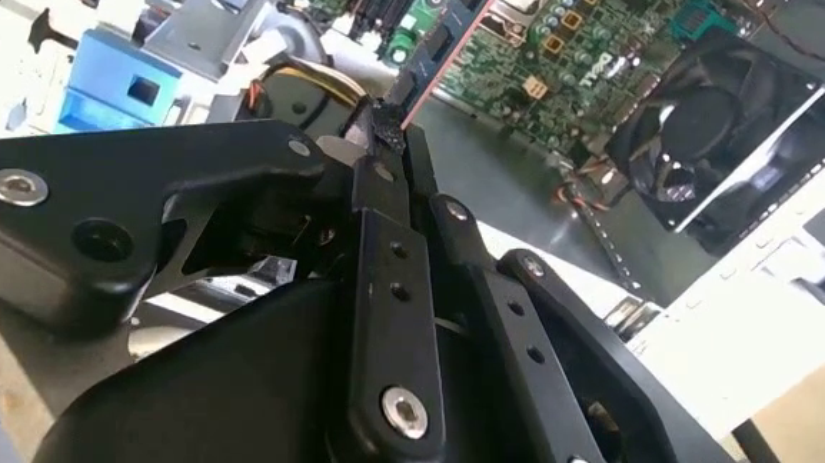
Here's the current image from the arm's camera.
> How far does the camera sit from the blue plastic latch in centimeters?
22.0
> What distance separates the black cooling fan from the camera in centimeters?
27.7
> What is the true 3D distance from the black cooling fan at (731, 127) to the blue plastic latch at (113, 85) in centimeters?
28.5
